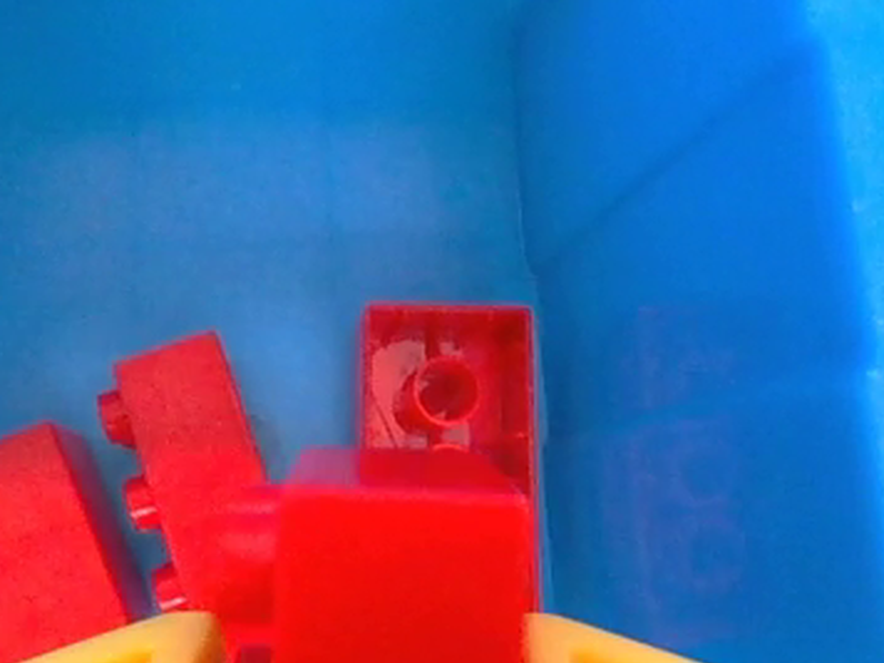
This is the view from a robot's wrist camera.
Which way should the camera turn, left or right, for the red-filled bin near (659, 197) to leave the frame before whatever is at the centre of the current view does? Left
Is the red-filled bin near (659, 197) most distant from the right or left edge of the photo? Left
